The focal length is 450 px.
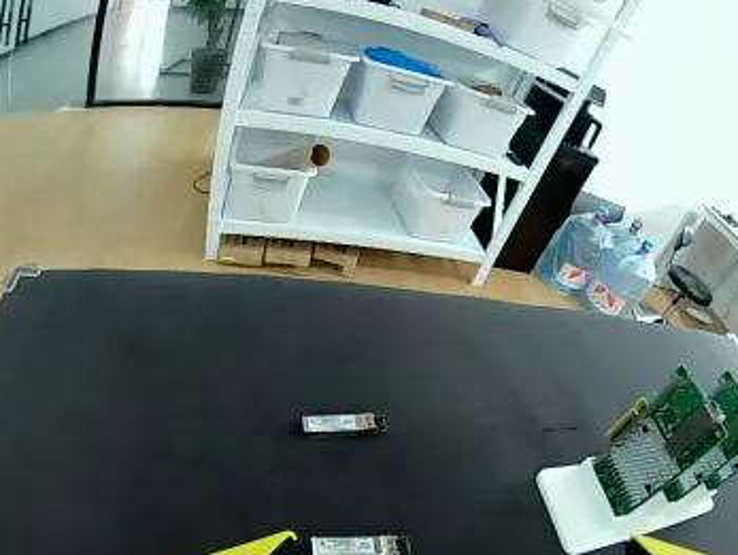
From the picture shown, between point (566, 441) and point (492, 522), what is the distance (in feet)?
0.429

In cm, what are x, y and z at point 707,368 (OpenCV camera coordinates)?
(54.4, 12.5, 56.4)

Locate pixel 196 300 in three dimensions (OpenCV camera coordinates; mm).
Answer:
(-158, 15, 390)

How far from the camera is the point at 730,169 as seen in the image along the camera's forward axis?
2214 millimetres

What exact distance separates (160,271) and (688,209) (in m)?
3.067

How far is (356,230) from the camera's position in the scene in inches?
66.66

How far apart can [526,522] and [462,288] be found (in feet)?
5.395

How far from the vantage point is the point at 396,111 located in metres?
1.411

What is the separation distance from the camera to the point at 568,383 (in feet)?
1.418

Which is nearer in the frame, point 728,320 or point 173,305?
point 173,305

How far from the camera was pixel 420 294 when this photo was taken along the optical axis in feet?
1.589

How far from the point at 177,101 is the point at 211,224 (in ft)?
6.173

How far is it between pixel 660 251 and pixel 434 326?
2890 millimetres

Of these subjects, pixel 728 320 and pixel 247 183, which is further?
pixel 728 320

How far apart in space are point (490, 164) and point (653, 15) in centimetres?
139.4

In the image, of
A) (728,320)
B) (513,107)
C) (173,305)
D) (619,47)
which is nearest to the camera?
(173,305)

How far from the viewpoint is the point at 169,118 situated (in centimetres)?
264.3

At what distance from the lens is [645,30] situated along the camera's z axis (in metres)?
1.745

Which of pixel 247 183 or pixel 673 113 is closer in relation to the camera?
pixel 247 183

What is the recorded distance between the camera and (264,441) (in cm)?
29.5

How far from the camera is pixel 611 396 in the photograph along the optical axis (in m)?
0.436

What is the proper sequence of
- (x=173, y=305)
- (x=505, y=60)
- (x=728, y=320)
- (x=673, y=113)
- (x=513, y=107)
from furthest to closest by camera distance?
(x=728, y=320) → (x=673, y=113) → (x=513, y=107) → (x=505, y=60) → (x=173, y=305)

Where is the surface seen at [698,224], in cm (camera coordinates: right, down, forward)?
(213.2, -47.8, 239.4)
